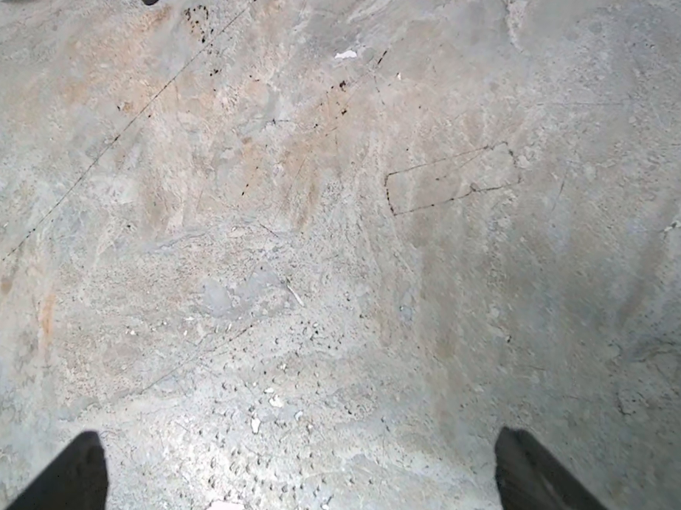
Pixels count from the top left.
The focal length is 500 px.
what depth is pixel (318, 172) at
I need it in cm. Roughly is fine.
24 cm
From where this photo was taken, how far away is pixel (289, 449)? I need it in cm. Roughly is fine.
22 cm
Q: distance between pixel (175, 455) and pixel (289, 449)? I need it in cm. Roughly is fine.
6 cm
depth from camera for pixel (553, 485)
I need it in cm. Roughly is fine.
9 cm
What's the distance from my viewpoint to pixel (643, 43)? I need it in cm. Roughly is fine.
20 cm
